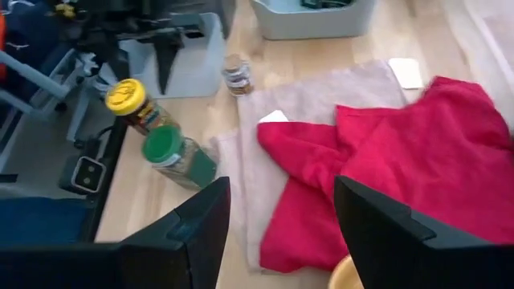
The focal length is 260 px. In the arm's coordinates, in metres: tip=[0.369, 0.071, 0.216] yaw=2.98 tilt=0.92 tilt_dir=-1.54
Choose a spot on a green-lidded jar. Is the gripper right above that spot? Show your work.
Green-lidded jar: at (175, 155)
Where the gripper would land: (309, 252)
Offset right in the image ≈ -0.124 m
Offset up in the image ≈ 0.087 m
Image right, in the arm's axes = (cos(yaw), sin(yaw)) = (cos(2.98), sin(2.98)) = (-0.987, 0.161)
Image up, in the arm's axes = (-sin(yaw), cos(yaw)) = (-0.161, -0.987)
Move = offset right × image right + offset up × image up = -0.124 × (-0.987, 0.161) + 0.087 × (-0.161, -0.987) = (0.108, -0.106) m
New position = tip + move = (0.369, 0.071) + (0.108, -0.106) = (0.477, -0.035) m
Distance to move = √(0.108² + (-0.106)²) = 0.151 m
Lined up (within 0.02 m)? 0.151 ≥ 0.02, so no
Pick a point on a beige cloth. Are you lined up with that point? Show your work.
Beige cloth: at (361, 87)
Where the gripper would land: (309, 252)
Offset right in the image ≈ 0.093 m
Offset up in the image ≈ 0.222 m
Image right, in the arm's axes = (cos(yaw), sin(yaw)) = (cos(2.98), sin(2.98)) = (-0.987, 0.161)
Image up, in the arm's axes = (-sin(yaw), cos(yaw)) = (-0.161, -0.987)
Move = offset right × image right + offset up × image up = 0.093 × (-0.987, 0.161) + 0.222 × (-0.161, -0.987) = (-0.128, -0.204) m
New position = tip + move = (0.369, 0.071) + (-0.128, -0.204) = (0.241, -0.133) m
Distance to move = √((-0.128)² + (-0.204)²) = 0.241 m
Lined up (within 0.02 m)? 0.241 ≥ 0.02, so no
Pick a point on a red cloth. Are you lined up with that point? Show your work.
Red cloth: at (426, 151)
Where the gripper would land: (309, 252)
Offset right in the image ≈ 0.141 m
Offset up in the image ≈ 0.106 m
Image right, in the arm's axes = (cos(yaw), sin(yaw)) = (cos(2.98), sin(2.98)) = (-0.987, 0.161)
Image up, in the arm's axes = (-sin(yaw), cos(yaw)) = (-0.161, -0.987)
Move = offset right × image right + offset up × image up = 0.141 × (-0.987, 0.161) + 0.106 × (-0.161, -0.987) = (-0.156, -0.082) m
New position = tip + move = (0.369, 0.071) + (-0.156, -0.082) = (0.213, -0.011) m
Distance to move = √((-0.156)² + (-0.082)²) = 0.176 m
Lined up (within 0.02 m)? 0.176 ≥ 0.02, so no
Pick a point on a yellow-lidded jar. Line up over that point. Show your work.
Yellow-lidded jar: at (129, 103)
Where the gripper would land: (309, 252)
Offset right in the image ≈ -0.192 m
Offset up in the image ≈ 0.161 m
Image right, in the arm's axes = (cos(yaw), sin(yaw)) = (cos(2.98), sin(2.98)) = (-0.987, 0.161)
Image up, in the arm's axes = (-sin(yaw), cos(yaw)) = (-0.161, -0.987)
Move = offset right × image right + offset up × image up = -0.192 × (-0.987, 0.161) + 0.161 × (-0.161, -0.987) = (0.164, -0.190) m
New position = tip + move = (0.369, 0.071) + (0.164, -0.190) = (0.533, -0.119) m
Distance to move = √(0.164² + (-0.190)²) = 0.251 m
Already lined up (within 0.02 m)? 0.251 ≥ 0.02, so no
